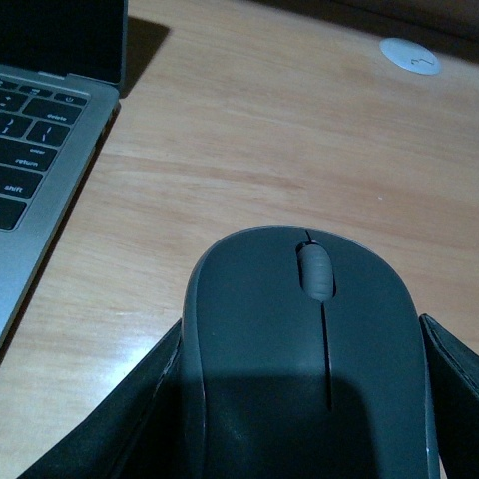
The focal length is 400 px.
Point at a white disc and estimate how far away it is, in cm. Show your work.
Pixel: (409, 56)
Edges: (379, 46), (440, 66)
Size in the image = √((440 − 379)² + (66 − 46)²) = 64 px
Actual size ≈ 6.7 cm
Depth = focal length × actual size / size in the image = 400 × 6.7 / 64 = 41.9 cm
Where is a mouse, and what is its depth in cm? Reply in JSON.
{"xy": [307, 369], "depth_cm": 7.6}
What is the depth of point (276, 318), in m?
0.082
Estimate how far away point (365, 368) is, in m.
0.079
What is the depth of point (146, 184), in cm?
22.6
